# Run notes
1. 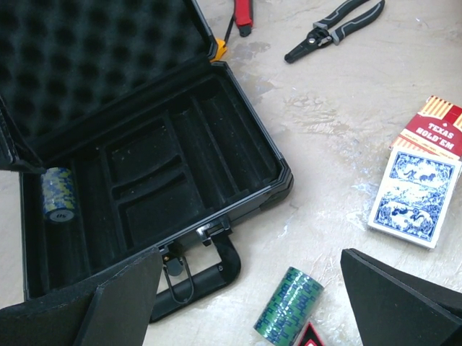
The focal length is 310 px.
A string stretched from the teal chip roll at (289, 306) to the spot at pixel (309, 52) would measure 35.7 centimetres.
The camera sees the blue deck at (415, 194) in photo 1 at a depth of 29.7 centimetres.
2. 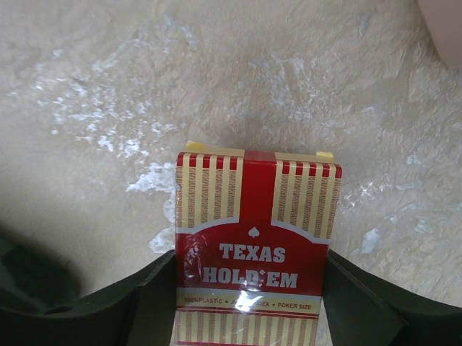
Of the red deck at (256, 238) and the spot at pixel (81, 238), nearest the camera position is the red deck at (256, 238).
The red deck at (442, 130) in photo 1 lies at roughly 32.8 centimetres from the camera.
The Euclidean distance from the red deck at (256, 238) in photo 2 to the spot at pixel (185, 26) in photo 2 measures 10.9 centimetres.
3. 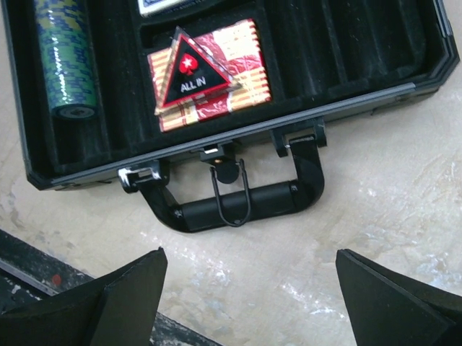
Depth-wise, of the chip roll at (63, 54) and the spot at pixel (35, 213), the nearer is the chip roll at (63, 54).
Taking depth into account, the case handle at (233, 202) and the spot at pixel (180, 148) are 5.6 centimetres apart.
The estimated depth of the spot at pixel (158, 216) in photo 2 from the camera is 18.4 centimetres.
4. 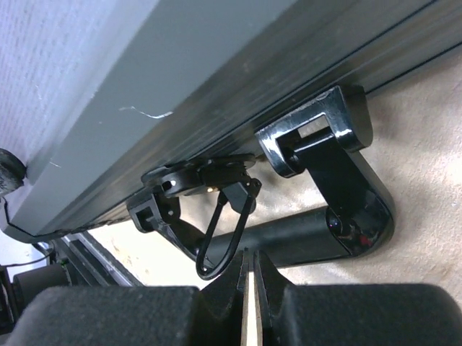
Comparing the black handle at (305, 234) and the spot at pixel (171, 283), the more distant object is the spot at pixel (171, 283).
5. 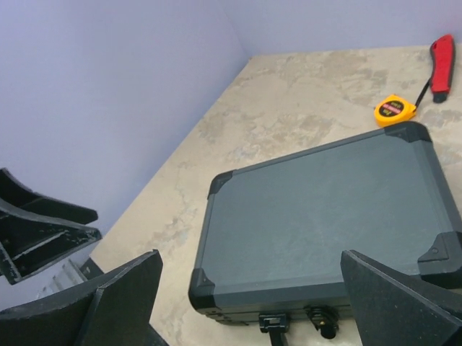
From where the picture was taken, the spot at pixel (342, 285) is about 30.2 centimetres away.
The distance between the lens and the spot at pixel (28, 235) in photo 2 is 19.4 centimetres.
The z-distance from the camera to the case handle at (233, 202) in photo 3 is 23.8 centimetres.
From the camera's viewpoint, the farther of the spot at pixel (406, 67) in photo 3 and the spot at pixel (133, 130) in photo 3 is the spot at pixel (133, 130) in photo 3.
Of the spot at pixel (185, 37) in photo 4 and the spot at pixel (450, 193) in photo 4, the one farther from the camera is the spot at pixel (450, 193) in photo 4.
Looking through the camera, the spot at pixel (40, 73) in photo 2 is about 17.0 centimetres away.
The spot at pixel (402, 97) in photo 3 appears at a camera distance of 19.0 centimetres.
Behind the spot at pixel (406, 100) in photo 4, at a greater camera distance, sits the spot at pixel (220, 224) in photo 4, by 9.0 centimetres.
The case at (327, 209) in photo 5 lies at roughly 36.1 centimetres from the camera.
